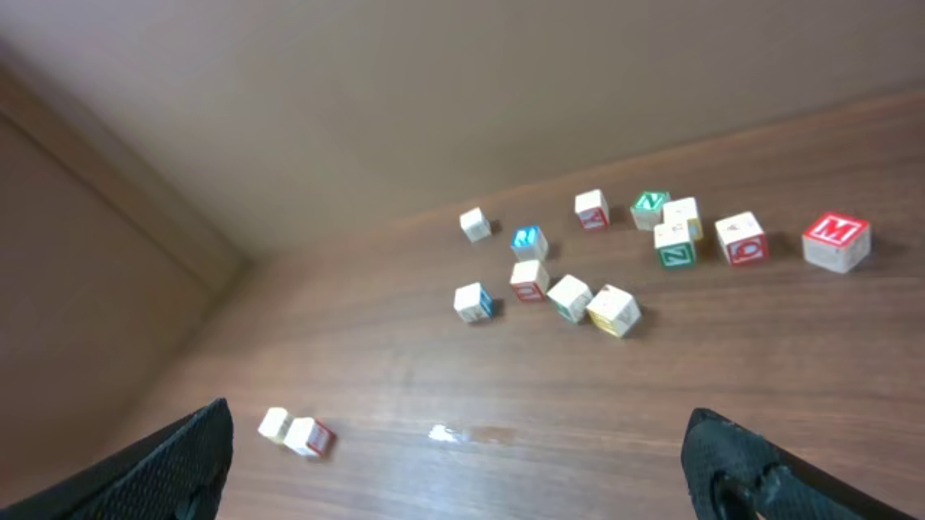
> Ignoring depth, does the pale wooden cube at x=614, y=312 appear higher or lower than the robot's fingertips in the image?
higher
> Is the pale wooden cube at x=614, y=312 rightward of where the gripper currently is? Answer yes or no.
yes
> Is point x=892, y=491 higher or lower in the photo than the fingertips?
lower
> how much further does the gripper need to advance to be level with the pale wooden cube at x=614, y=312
27.7 cm
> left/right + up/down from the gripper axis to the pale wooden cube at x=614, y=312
right by 13.3 cm, then down by 13.9 cm
